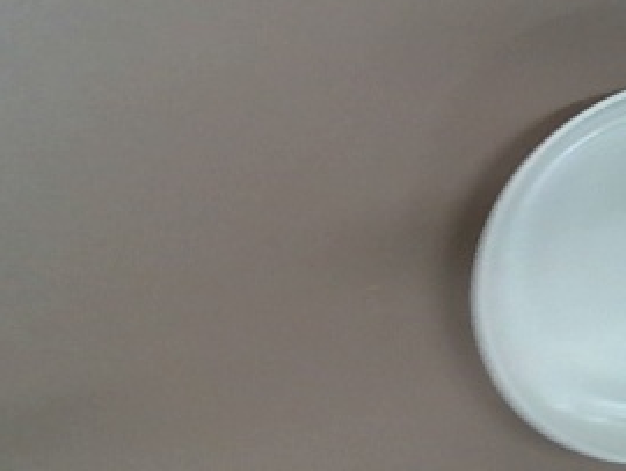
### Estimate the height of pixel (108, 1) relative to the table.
about 0.0 cm

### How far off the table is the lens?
about 41.4 cm

